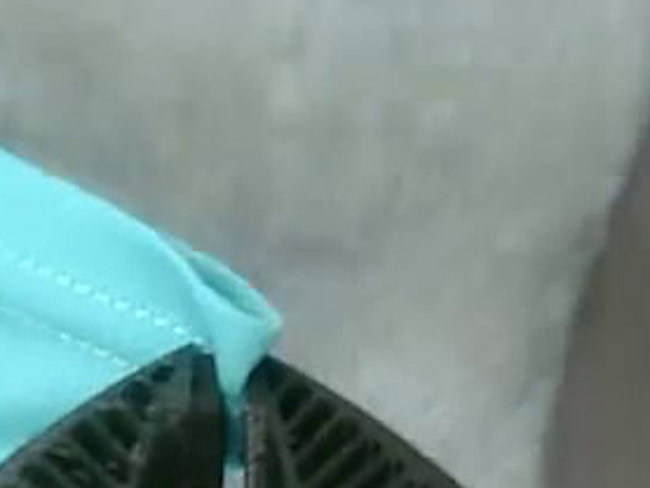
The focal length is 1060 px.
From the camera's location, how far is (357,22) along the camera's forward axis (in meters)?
0.199

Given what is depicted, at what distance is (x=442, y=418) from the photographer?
0.680 feet

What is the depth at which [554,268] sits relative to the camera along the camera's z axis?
0.206 meters

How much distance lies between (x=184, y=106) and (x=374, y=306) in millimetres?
52

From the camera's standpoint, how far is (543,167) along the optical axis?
20.3 cm

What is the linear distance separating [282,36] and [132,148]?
35 mm

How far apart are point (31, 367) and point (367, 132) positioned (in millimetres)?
75

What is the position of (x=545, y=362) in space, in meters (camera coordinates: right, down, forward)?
(0.043, 0.023, 0.208)

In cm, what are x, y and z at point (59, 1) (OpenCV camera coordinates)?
(-4.9, -4.5, 19.5)

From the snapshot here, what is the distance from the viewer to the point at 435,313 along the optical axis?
0.205 m

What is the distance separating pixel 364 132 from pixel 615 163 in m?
0.048

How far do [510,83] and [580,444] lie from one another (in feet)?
0.221

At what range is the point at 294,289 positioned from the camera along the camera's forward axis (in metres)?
0.203

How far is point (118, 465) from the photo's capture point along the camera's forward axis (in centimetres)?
10.8

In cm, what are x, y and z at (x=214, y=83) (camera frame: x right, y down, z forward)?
(-2.1, -3.0, 19.8)

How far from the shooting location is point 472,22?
0.200m

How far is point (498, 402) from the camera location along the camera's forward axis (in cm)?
20.8

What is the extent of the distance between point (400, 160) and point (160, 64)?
0.048 m
